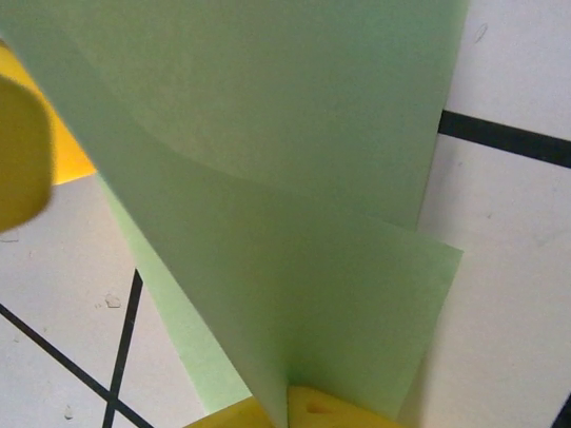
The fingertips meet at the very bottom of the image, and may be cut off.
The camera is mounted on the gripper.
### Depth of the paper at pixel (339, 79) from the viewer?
Maybe 0.078 m.

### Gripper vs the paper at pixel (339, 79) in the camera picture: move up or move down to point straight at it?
Camera frame says up.

